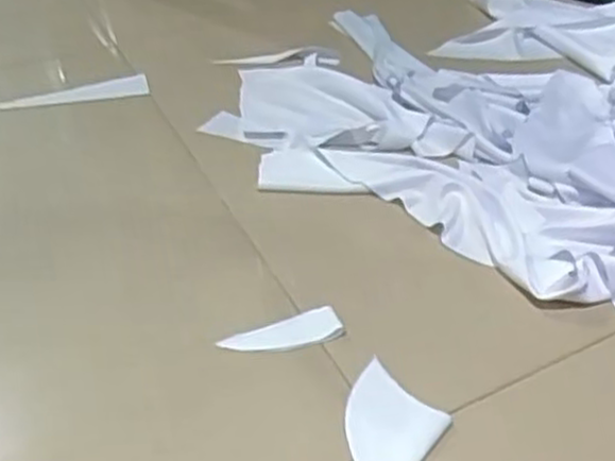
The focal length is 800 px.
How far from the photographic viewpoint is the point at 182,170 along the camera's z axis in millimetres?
738

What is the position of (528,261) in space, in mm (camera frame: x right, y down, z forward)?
(176, 25, 621)

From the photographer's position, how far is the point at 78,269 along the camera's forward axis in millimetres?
653

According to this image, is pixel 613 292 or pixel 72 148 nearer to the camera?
pixel 613 292

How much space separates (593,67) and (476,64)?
0.134 m

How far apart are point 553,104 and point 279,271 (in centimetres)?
34.6

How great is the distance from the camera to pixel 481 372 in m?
0.549

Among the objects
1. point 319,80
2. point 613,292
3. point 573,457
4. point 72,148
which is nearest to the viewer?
point 573,457

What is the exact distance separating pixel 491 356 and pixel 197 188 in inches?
11.91

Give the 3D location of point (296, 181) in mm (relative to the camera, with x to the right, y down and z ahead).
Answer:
(-8, -44, 720)

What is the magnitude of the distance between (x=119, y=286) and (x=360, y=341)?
0.197 meters

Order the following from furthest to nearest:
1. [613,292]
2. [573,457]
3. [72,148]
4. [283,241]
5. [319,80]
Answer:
[319,80]
[72,148]
[283,241]
[613,292]
[573,457]

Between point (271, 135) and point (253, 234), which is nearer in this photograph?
point (253, 234)

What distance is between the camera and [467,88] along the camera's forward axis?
803 mm

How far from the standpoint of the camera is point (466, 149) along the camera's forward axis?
2.415ft

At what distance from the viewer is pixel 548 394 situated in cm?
53.5

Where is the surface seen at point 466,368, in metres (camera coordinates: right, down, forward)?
(0.112, 0.097, 0.552)

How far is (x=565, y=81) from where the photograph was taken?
825 mm

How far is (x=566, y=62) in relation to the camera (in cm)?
88.0

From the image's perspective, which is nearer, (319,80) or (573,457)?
(573,457)

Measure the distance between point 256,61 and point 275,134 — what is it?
14.8 cm

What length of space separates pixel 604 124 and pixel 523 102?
0.308 feet

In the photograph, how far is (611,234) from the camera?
2.008 ft
